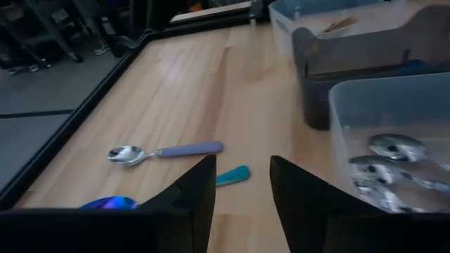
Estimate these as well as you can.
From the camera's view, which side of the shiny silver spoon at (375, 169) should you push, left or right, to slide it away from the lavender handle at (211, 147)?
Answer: Left
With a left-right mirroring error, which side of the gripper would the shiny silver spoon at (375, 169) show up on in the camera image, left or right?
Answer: Left
